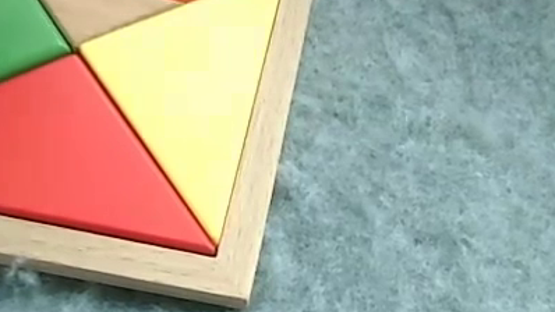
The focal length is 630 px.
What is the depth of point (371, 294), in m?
0.173
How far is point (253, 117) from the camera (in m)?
0.176
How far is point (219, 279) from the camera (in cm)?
15.7
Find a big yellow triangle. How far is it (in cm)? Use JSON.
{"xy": [180, 71], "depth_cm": 17.6}
